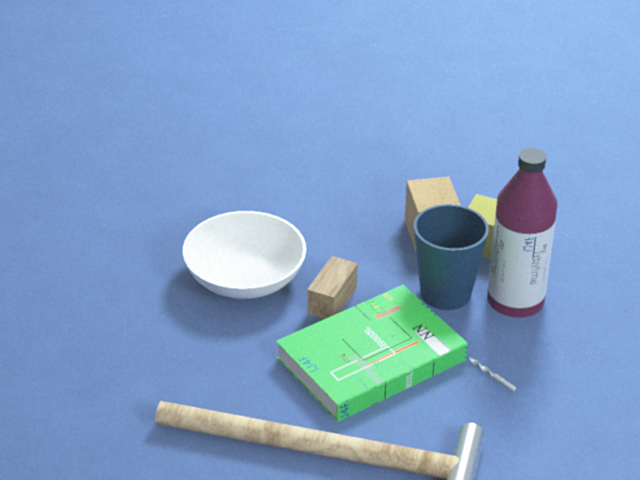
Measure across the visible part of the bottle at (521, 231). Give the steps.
Actual size ≈ 6.5 cm
Edges: (494, 228), (552, 236)
Size in the image = sqrt((552 - 494)^2 + (236 - 228)^2) = 59 px
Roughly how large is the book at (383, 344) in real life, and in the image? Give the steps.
Actual size ≈ 17.6 cm
Edges: (302, 383), (438, 318)
Size in the image = sqrt((438 - 302)^2 + (383 - 318)^2) = 151 px
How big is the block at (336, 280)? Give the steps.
Actual size ≈ 7.7 cm
Edges: (313, 315), (350, 262)
Size in the image = sqrt((350 - 313)^2 + (315 - 262)^2) = 65 px
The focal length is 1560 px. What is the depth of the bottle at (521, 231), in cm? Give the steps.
Depth = focal length * actual size / size in the image = 1560 * 6.5 / 59 = 171.9 cm
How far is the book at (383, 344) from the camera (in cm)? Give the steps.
Depth = focal length * actual size / size in the image = 1560 * 17.6 / 151 = 181.8 cm
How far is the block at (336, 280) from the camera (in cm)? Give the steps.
Depth = focal length * actual size / size in the image = 1560 * 7.7 / 65 = 184.8 cm
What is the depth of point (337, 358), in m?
1.70
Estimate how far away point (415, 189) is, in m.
1.89
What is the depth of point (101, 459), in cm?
161.5
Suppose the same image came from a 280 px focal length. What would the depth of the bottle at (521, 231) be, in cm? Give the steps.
Depth = focal length * actual size / size in the image = 280 * 6.5 / 59 = 30.8 cm
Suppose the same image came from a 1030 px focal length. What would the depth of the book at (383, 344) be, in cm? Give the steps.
Depth = focal length * actual size / size in the image = 1030 * 17.6 / 151 = 120.1 cm
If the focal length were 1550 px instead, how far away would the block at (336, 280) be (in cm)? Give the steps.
Depth = focal length * actual size / size in the image = 1550 * 7.7 / 65 = 183.6 cm
